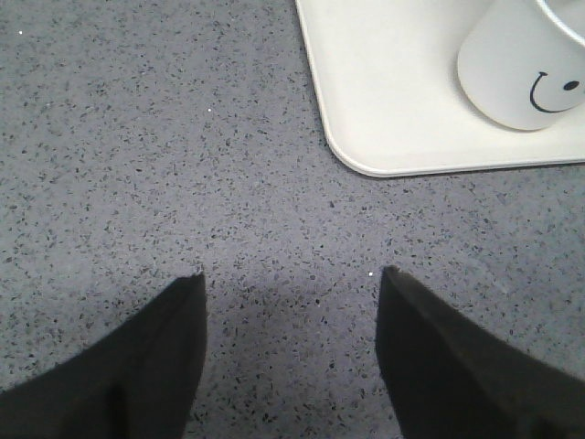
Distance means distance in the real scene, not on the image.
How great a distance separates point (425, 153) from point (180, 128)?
15.8 centimetres

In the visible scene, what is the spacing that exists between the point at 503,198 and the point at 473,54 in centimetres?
9.5

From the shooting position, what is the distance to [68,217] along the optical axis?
0.791ft

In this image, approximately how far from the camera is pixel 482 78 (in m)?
0.291

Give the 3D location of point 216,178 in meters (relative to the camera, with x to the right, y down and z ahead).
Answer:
(-0.046, -0.012, 0.264)

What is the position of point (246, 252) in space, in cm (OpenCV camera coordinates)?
(-2.6, 3.0, 24.7)

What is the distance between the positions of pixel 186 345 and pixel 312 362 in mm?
143

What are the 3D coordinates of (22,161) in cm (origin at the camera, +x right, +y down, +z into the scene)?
(-15.1, -2.1, 25.1)

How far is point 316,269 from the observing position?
0.818ft

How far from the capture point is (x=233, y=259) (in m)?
0.244

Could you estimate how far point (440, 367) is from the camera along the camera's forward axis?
0.083 metres

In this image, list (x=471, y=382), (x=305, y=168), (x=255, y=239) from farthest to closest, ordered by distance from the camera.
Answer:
1. (x=305, y=168)
2. (x=255, y=239)
3. (x=471, y=382)

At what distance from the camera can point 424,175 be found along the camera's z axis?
0.288 metres

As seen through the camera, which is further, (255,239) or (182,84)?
(182,84)

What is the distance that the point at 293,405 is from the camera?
0.217m

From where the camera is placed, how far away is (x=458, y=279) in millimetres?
259

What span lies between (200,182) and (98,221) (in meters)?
0.059

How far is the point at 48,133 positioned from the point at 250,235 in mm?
131

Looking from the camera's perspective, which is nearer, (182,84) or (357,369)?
(357,369)

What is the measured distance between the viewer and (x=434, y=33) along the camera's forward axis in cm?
34.6

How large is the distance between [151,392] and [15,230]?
7.70 inches

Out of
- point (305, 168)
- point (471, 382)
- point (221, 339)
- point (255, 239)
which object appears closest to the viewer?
point (471, 382)

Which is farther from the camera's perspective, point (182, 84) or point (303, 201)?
point (182, 84)
